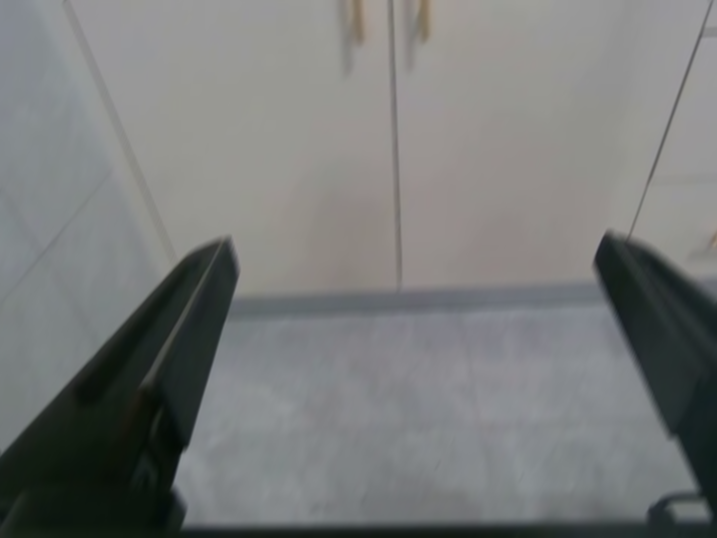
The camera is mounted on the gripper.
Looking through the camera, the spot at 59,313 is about sixty-three centimetres away.
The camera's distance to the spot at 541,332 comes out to ninety-seven centimetres.
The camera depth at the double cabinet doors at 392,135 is seventy-two centimetres.
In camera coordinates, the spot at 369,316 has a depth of one hundred five centimetres.
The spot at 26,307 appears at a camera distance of fifty-eight centimetres.
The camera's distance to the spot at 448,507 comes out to seventy-one centimetres.
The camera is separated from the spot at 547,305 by one hundred three centimetres.
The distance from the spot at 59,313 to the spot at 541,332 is eighty-three centimetres.
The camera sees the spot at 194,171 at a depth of seventy-six centimetres.
